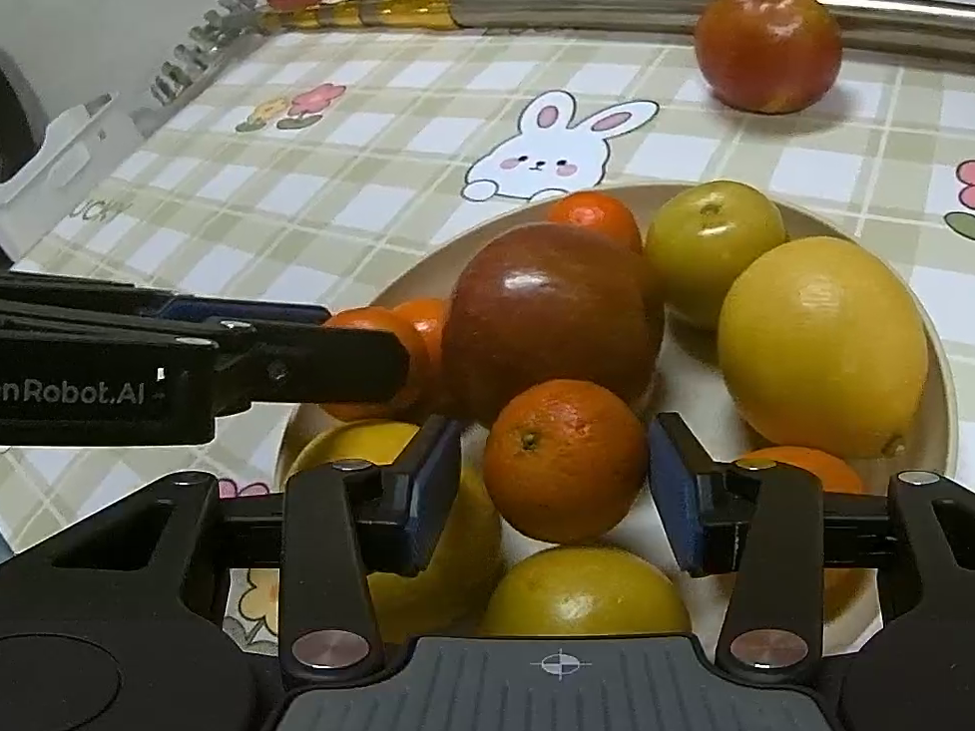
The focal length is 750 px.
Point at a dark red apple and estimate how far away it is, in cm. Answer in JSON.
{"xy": [549, 299], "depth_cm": 18.9}
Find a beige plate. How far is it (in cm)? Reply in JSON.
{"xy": [688, 380], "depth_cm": 22.7}
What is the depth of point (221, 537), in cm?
8.2
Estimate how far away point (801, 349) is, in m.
0.169
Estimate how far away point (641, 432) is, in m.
0.146
